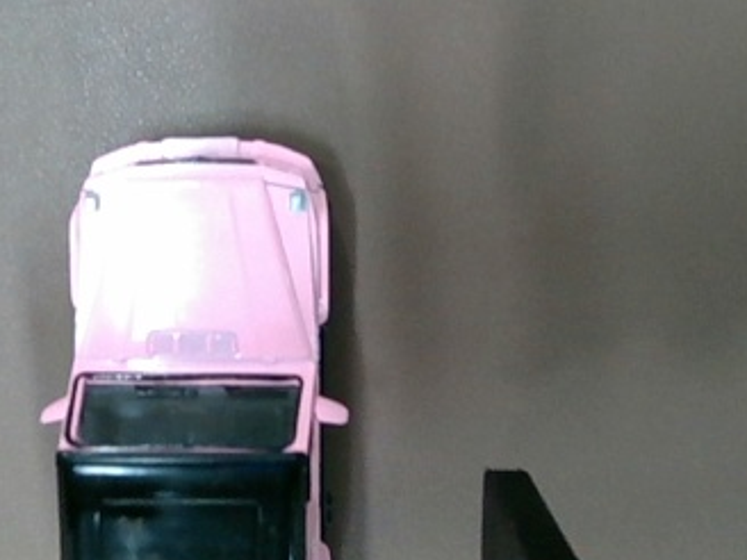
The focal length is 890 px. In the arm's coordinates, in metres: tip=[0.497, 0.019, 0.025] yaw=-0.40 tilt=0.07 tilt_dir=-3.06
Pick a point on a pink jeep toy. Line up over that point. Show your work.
Pink jeep toy: pixel (199, 351)
Where the gripper would land: (224, 486)
Error right in the picture ≈ -0.004 m
Error up in the picture ≈ 0.025 m
Picture right, in the arm's axes = (cos(yaw), sin(yaw)) = (cos(-0.40), sin(-0.40)) = (0.921, -0.389)
Picture up, in the arm's axes = (-sin(yaw), cos(yaw)) = (0.389, 0.921)
Move = error right * picture right + error up * picture up = -0.004 * (0.921, -0.389) + 0.025 * (0.389, 0.921) = (0.006, 0.025) m
Goal = tip + move = (0.497, 0.019) + (0.006, 0.025) = (0.503, 0.044) m
Length of the move = sqrt(0.006^2 + 0.025^2) = 0.026 m
Lined up before the move (within 0.02 m)? 0.026 >= 0.02, so no
